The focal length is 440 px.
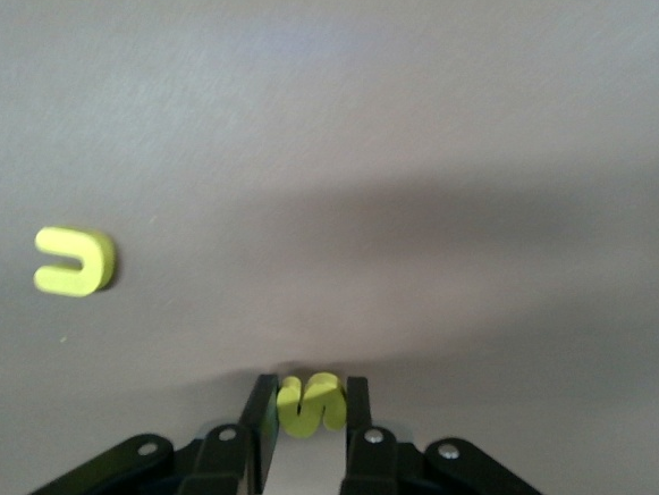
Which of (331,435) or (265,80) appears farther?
(331,435)

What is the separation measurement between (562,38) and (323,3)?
80 millimetres

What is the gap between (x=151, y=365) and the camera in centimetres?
17.2

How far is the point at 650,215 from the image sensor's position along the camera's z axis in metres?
0.15

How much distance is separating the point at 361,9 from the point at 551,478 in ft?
0.63

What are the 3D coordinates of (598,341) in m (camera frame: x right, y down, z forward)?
(0.102, 0.035, 0.162)

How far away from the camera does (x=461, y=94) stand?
14.8 cm

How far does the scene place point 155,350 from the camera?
0.560 ft

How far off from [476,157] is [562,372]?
0.292ft

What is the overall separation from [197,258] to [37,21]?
0.10 m

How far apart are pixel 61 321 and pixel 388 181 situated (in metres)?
0.14

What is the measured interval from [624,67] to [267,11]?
122 millimetres

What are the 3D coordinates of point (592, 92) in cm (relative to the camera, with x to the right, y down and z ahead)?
(9.0, -5.3, 14.5)

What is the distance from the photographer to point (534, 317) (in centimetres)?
16.1

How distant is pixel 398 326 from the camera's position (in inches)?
6.47

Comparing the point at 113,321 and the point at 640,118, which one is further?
the point at 113,321

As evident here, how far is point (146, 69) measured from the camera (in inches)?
5.96

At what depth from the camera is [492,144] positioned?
0.15 m

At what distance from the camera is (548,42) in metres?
0.14

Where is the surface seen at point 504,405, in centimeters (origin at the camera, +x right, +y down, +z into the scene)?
(6.8, 6.2, 16.9)
